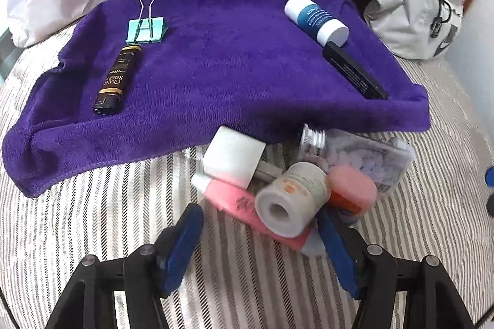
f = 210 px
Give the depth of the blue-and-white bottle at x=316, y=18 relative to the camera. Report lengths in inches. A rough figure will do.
7 in from the camera.
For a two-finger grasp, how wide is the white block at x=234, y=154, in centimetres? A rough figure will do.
Around 3 cm, I'd say.
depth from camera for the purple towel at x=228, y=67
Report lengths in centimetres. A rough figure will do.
17 cm, roughly.
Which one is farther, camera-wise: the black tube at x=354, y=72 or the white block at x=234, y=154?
It's the black tube.
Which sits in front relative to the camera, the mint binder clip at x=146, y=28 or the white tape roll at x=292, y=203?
Going with the white tape roll.
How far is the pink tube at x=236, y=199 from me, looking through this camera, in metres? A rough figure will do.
It's about 0.12 m away.
